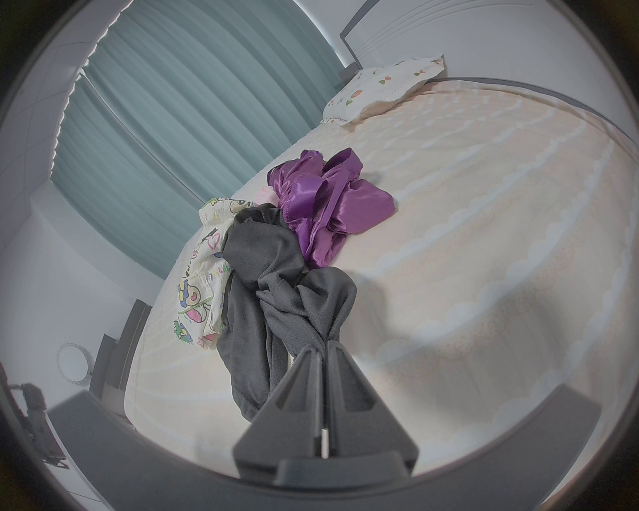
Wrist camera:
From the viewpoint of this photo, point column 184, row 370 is 250mm away.
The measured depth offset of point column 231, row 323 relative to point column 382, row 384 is 88mm.
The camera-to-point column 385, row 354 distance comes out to 115mm.
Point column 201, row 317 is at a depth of 198mm.
